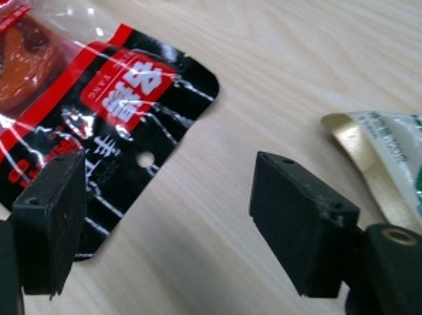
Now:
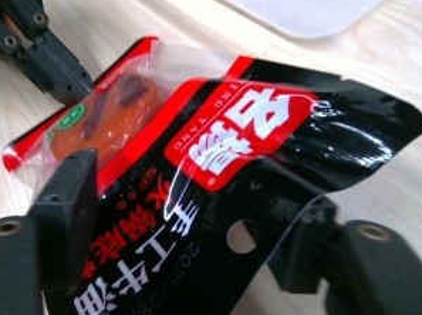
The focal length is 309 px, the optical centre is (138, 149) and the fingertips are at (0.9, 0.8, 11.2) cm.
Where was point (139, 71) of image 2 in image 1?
[33, 16]
